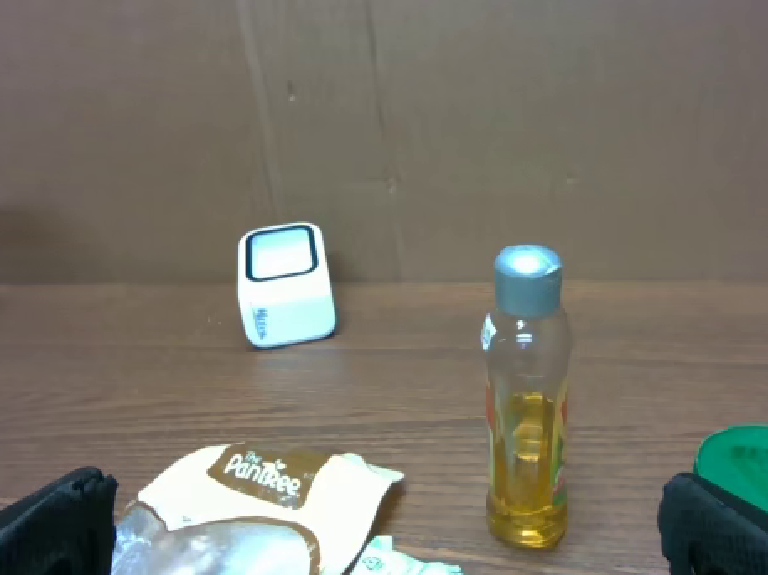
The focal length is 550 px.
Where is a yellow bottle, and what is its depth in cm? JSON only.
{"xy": [527, 341], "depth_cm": 25.2}
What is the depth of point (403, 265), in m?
0.649
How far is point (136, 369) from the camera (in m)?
0.529
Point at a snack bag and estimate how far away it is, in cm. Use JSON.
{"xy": [243, 528], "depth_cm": 30.5}
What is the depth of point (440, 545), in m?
0.308
